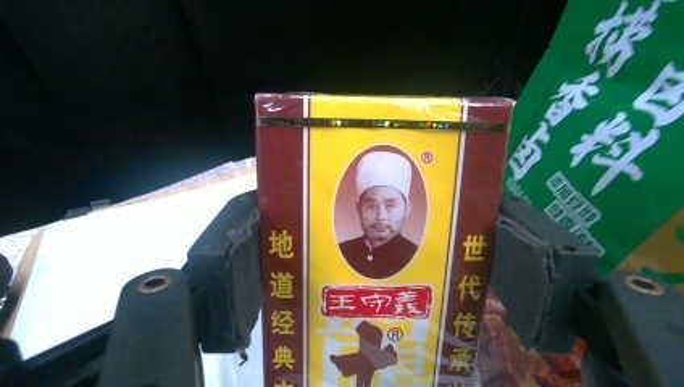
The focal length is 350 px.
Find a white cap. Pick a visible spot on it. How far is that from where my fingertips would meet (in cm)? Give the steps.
Where the fingertips would meet: at (369, 213), depth ≈ 11.2 cm
White cap: at (383, 168), depth ≈ 8.4 cm
Ahead = object depth − fingertip depth = 8.4 − 11.2 = -2.8 cm
Right of the fingertips ≈ 0.1 cm
Down from the fingertips ≈ -1.2 cm
Total distance = √(ahead² + right² + down²) = √((-2.8)² + 0.1² + (-1.2)²) = 3.0 cm
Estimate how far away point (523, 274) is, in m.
0.076
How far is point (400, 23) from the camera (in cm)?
117.8
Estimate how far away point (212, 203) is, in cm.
34.0
